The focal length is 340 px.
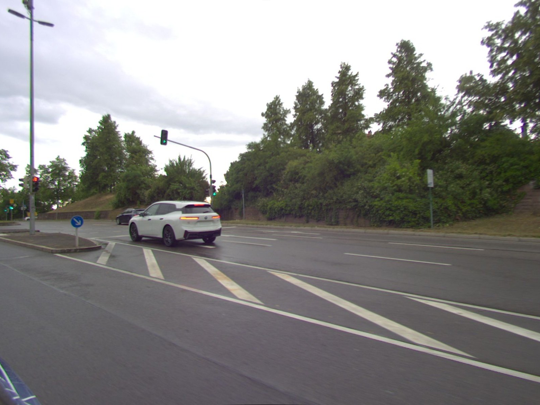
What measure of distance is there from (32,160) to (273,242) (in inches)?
556

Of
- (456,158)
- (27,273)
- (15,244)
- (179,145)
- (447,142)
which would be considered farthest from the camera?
(179,145)

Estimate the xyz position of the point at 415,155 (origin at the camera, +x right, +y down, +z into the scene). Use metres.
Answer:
(8.07, -2.55, 18.68)

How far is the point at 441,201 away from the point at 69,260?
16210mm

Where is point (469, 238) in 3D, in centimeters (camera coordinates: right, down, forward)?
(803, 140, 1358)

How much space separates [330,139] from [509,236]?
2652cm

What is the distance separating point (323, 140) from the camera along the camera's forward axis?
41.7 metres

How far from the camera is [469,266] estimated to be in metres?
7.80

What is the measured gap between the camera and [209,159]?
2722cm

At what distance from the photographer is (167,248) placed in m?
12.0

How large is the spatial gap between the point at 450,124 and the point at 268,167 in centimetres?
1483

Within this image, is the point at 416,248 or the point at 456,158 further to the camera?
the point at 456,158

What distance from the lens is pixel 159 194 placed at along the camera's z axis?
1579 inches

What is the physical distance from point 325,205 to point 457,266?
1298 cm

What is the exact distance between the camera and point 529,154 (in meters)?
16.1

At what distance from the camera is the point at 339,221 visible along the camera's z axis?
65.7ft

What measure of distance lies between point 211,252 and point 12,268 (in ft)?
17.2

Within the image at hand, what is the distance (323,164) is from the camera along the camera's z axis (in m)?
21.3

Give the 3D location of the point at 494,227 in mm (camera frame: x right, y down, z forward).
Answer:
(9763, 1059, 14659)

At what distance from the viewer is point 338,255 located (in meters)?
9.92

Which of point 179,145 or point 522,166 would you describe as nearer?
point 522,166

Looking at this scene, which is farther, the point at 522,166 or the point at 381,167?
the point at 381,167

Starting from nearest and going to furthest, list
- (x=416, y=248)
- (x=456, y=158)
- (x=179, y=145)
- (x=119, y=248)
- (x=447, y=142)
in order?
(x=416, y=248) → (x=119, y=248) → (x=456, y=158) → (x=447, y=142) → (x=179, y=145)
